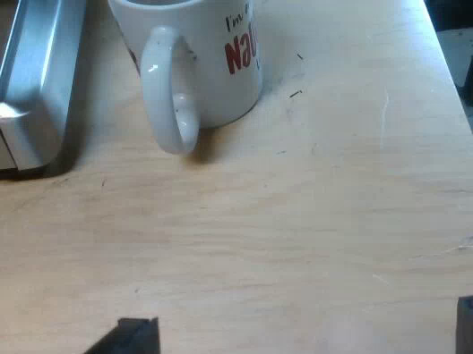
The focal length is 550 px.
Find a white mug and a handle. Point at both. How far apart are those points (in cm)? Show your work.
White mug: at (193, 48), depth ~ 30.9 cm
Handle: at (172, 113), depth ~ 29.8 cm
Gap in the image plane ~ 4.0 cm
Depth gap = 30.9 - 29.8 = 1.1 cm
Distance = sqrt(gap in the image plane**2 + depth gap**2) = sqrt(4.0**2 + 1.1**2) = 4.1 cm
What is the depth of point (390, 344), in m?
0.285
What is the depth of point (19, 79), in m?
0.326
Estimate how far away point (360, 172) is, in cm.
34.5
